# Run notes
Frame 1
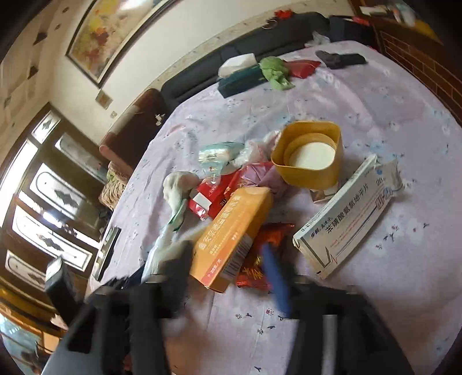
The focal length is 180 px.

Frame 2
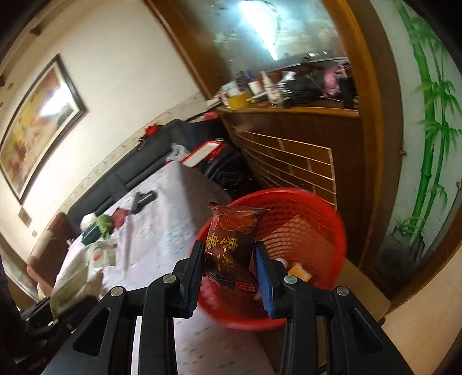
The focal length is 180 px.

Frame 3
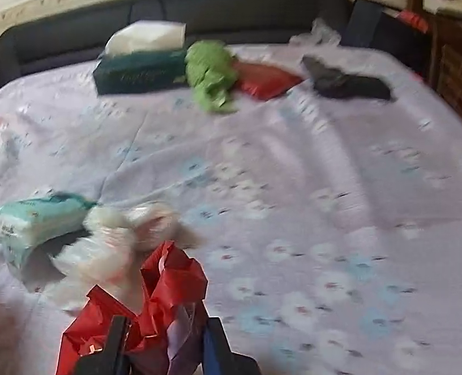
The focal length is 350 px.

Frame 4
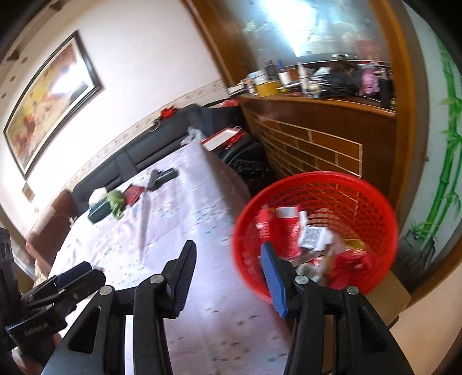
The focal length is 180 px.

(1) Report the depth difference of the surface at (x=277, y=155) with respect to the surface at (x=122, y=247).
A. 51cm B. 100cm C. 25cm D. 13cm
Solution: A
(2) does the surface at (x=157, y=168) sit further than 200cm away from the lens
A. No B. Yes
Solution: A
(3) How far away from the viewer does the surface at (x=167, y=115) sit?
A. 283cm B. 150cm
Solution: B
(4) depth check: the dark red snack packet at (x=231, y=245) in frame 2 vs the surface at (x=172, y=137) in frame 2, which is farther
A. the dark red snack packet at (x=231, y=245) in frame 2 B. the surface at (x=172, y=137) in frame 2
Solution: B
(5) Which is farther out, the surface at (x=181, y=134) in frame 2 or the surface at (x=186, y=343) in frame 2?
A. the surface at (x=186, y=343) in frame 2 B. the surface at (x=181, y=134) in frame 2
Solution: B
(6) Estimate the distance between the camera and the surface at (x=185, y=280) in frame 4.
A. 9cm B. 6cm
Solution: A
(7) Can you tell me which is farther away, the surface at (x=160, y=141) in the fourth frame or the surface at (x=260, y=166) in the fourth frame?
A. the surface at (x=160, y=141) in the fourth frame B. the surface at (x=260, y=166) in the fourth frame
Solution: A
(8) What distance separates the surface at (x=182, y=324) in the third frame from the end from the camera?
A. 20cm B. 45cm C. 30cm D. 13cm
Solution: A
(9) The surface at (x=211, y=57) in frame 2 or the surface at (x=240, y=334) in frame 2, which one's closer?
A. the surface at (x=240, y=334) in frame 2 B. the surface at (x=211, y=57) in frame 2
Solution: A
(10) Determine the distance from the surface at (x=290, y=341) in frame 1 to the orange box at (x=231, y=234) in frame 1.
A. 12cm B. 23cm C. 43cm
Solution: A
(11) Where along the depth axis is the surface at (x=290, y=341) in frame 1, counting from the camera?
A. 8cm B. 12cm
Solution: B
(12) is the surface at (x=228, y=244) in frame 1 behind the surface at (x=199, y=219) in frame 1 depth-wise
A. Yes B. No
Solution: B
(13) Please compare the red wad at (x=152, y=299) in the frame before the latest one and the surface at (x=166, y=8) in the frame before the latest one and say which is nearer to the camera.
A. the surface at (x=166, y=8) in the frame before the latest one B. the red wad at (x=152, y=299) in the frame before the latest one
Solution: B
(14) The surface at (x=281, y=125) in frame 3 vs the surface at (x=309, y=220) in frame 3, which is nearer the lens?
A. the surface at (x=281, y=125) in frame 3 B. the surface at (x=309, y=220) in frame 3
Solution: B
